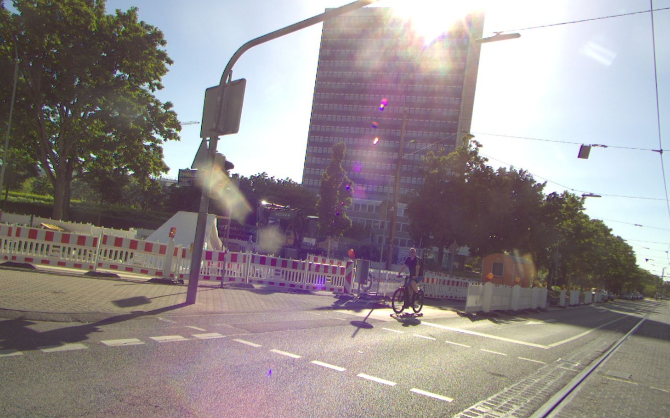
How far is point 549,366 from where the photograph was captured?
7888 mm

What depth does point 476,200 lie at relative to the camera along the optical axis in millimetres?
30564

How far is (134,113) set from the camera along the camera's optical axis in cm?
2031

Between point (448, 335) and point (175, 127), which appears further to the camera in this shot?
point (175, 127)

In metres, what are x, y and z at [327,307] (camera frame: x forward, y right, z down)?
(11.77, -0.18, 2.51)

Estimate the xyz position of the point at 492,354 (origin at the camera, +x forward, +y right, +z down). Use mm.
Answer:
(8332, 2935, 2608)

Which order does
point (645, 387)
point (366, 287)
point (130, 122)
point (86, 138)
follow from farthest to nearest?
point (86, 138) > point (130, 122) > point (366, 287) > point (645, 387)

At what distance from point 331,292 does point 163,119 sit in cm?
1215

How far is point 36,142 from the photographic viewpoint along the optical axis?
2483 cm

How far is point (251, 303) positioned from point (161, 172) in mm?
21191

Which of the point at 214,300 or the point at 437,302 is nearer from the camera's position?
the point at 214,300

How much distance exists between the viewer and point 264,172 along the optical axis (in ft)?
190

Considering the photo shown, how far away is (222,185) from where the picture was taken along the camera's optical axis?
9.37 metres

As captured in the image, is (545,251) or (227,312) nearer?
(227,312)

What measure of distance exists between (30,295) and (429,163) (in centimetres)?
2683

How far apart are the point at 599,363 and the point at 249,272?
10957 millimetres

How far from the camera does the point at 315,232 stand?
85.0 ft

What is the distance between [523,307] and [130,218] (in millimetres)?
39432

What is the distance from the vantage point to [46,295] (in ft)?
25.0

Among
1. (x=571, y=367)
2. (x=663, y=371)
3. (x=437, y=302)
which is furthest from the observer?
(x=437, y=302)

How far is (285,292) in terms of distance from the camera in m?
13.4

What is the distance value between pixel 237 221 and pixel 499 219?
29.2 m

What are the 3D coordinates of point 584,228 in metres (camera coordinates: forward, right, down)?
(51.25, 27.79, 2.13)
